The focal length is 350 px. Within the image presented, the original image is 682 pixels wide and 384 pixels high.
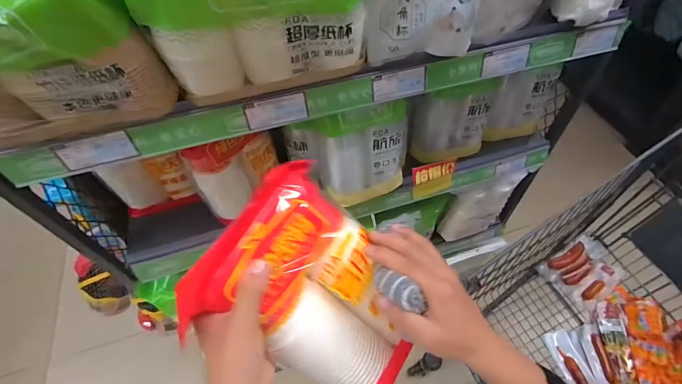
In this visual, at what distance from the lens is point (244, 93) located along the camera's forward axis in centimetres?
43.5

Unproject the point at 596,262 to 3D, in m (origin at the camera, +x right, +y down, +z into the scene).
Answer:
(0.732, 0.202, 0.950)

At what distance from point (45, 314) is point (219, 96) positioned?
64.33 inches

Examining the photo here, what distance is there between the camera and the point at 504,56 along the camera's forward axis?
0.48m

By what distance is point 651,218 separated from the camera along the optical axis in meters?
0.83

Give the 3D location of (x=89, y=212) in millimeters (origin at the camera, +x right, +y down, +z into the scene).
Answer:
(-432, 36, 631)

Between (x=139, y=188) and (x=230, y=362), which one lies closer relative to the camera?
(x=230, y=362)

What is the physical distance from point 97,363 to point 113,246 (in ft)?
2.98

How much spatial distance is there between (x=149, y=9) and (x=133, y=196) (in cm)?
40.7

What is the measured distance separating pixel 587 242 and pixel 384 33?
93.1 centimetres

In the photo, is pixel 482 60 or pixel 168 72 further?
pixel 482 60

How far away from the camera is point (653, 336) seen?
30.03 inches

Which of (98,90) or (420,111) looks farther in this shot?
(420,111)

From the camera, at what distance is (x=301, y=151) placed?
599 millimetres

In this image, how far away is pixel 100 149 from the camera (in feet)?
1.41

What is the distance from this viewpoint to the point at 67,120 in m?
0.41

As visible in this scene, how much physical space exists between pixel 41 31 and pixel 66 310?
1.39m

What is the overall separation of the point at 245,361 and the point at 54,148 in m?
0.34

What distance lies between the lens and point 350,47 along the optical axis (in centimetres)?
39.6

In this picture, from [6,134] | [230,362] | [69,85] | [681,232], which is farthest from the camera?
[681,232]

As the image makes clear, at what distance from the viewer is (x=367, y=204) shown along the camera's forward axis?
68.4cm

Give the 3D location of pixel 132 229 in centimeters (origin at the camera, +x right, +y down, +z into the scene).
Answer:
(-40.8, 7.5, 71.6)

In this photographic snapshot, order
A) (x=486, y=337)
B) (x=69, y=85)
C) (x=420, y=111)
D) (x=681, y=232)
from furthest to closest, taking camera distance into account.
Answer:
(x=681, y=232) > (x=420, y=111) > (x=69, y=85) > (x=486, y=337)
